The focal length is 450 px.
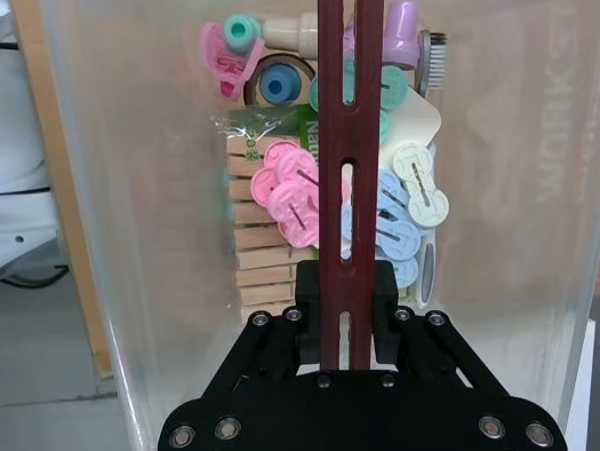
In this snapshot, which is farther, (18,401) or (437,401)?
(18,401)

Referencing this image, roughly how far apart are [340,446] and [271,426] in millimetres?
18

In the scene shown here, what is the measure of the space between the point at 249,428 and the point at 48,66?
0.378 meters

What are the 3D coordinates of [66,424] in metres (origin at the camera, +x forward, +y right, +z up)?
(0.996, -0.516, -0.440)

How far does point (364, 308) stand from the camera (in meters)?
0.159

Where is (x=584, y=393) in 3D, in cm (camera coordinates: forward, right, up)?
(50.6, 33.1, -19.5)

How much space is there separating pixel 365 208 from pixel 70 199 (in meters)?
0.339

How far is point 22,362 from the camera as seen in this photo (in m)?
0.947

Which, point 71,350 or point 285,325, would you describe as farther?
point 71,350

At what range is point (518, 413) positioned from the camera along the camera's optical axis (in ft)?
0.354

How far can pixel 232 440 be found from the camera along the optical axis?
0.349 ft

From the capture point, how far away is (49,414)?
38.78 inches

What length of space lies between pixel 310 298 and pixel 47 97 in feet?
1.108

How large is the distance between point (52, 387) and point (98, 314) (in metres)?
0.687

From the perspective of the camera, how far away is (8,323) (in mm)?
923

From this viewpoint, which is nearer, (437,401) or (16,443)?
(437,401)

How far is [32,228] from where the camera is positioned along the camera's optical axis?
1.836 ft

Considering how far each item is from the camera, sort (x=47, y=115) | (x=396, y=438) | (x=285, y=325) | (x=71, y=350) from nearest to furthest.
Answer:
(x=396, y=438)
(x=285, y=325)
(x=47, y=115)
(x=71, y=350)

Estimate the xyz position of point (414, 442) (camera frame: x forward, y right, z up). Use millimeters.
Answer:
(103, 27, -51)

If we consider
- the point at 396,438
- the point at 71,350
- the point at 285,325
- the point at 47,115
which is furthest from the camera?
the point at 71,350

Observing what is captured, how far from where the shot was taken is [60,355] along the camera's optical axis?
957mm

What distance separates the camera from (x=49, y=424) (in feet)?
3.249
